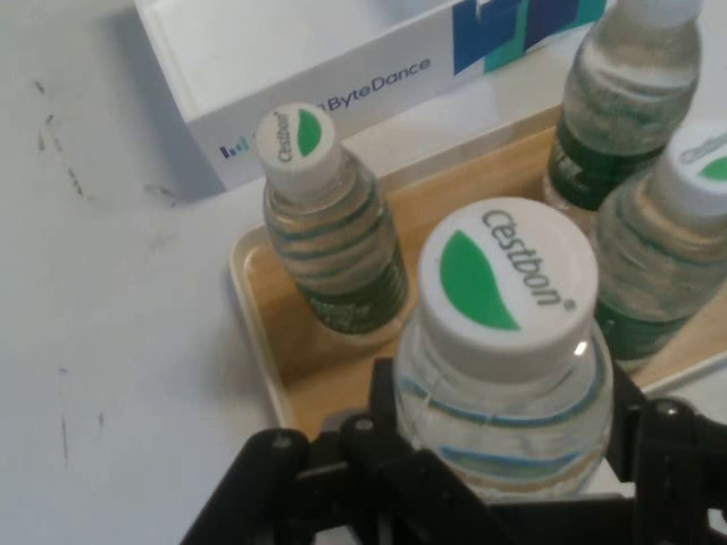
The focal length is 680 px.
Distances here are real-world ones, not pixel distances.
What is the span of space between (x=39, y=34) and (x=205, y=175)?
21.3 cm

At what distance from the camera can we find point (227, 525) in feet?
0.342

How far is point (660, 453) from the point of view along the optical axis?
116 mm

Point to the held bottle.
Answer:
[504, 291]

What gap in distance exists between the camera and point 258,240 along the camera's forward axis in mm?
459

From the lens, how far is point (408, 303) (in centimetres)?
41.7

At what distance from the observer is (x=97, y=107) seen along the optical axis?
531 millimetres

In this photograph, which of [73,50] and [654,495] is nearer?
[654,495]

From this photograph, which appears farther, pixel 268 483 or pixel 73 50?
pixel 73 50

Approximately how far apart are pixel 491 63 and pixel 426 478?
17.16 inches

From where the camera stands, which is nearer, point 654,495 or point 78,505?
point 654,495

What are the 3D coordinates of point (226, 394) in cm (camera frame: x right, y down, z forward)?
(-8.5, 7.6, 42.3)

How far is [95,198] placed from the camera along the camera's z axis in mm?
496

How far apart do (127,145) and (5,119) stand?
10.8 centimetres

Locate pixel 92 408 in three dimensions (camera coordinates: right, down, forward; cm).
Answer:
(-16.8, 8.5, 43.0)

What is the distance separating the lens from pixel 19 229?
19.35 inches

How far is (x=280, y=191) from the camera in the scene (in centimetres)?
26.9

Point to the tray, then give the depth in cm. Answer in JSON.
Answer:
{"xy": [270, 330], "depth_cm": 43.5}

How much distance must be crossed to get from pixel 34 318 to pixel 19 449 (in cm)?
8.6
